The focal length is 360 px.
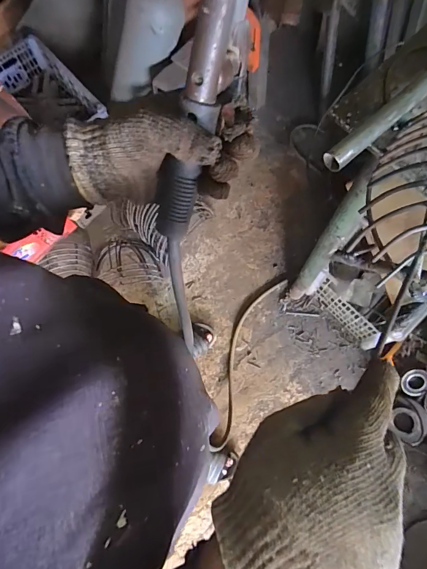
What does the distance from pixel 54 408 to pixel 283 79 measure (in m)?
1.840

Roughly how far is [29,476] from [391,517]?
0.177 m

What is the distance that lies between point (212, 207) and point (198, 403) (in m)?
1.146

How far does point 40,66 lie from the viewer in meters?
1.360

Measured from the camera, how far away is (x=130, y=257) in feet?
4.403

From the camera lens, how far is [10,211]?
31.5 cm

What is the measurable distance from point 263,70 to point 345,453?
55.53 inches

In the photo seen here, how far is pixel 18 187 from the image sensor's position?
309 mm

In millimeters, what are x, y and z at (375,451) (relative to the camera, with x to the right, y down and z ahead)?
(84, 87, 185)

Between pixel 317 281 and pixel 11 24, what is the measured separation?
1.524 m

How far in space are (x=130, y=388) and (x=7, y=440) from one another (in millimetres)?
85

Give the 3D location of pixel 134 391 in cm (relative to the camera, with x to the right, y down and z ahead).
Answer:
(-5.4, 7.3, 25.2)

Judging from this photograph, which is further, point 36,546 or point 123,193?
point 123,193

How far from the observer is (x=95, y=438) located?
0.221m

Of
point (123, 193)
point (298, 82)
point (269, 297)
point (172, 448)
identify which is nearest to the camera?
point (172, 448)

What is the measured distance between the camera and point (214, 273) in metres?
1.324

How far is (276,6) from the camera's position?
3.437 feet

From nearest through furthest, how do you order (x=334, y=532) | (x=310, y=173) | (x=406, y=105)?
(x=334, y=532) < (x=406, y=105) < (x=310, y=173)

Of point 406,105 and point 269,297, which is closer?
point 406,105

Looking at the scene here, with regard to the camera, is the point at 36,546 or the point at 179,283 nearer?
the point at 36,546

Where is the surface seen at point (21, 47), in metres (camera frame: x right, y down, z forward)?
(-0.663, -0.824, 1.293)

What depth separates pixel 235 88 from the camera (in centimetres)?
32.8

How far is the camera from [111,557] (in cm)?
22.6
